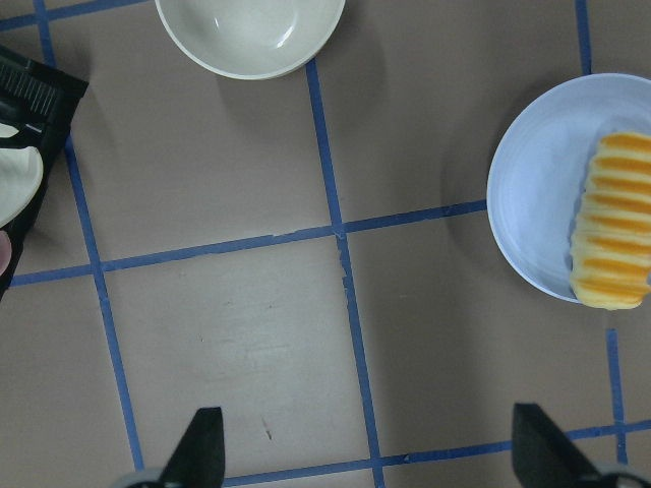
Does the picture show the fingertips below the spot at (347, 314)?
yes
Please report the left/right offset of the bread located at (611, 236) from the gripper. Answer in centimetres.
right: 22.2
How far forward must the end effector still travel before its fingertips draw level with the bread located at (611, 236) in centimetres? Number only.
24.0
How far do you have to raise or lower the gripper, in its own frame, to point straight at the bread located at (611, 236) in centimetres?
up: 3.9
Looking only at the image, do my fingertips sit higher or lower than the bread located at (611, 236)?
lower
